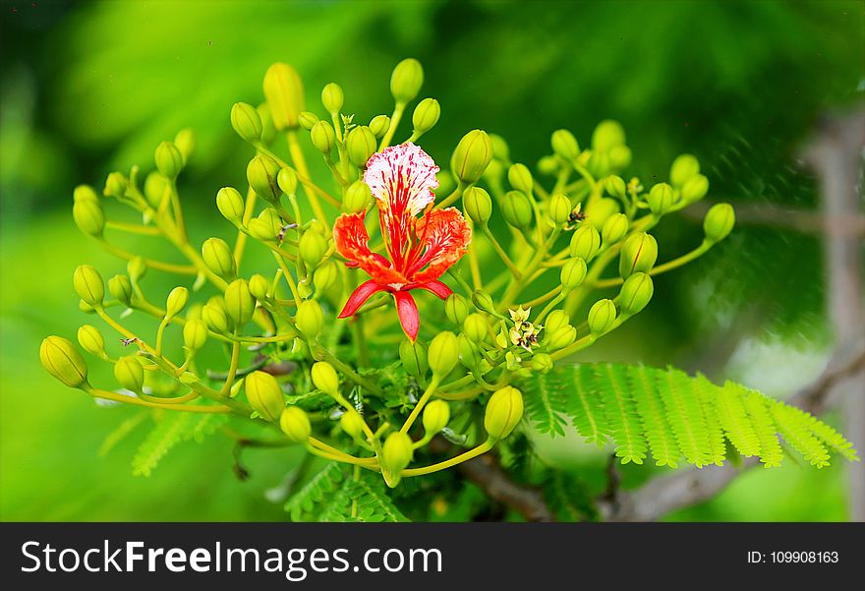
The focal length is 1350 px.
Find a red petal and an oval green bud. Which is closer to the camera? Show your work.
Red petal: at (440, 243), depth: about 60.1 cm
Oval green bud: at (283, 95), depth: about 68.2 cm
Comparison: 60.1 < 68.2
Closer to the camera: red petal
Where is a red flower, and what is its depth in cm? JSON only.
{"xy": [402, 234], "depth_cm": 60.7}
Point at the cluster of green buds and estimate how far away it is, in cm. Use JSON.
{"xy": [324, 256], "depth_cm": 58.6}
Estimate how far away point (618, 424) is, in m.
0.66
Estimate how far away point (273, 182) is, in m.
0.59
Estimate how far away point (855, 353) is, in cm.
88.2
